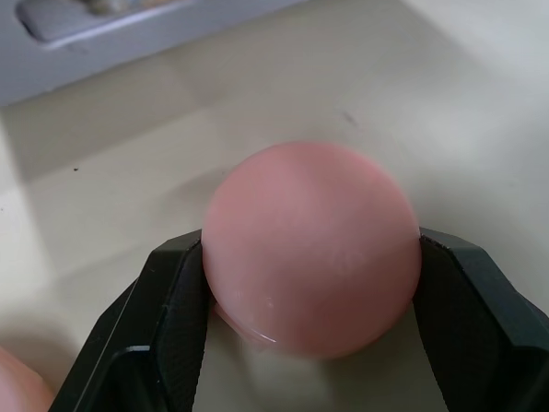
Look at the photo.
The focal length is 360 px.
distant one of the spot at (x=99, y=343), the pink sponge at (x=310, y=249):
The pink sponge at (x=310, y=249)
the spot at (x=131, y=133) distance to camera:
13 cm
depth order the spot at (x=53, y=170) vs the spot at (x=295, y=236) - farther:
The spot at (x=53, y=170)
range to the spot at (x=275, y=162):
10 cm
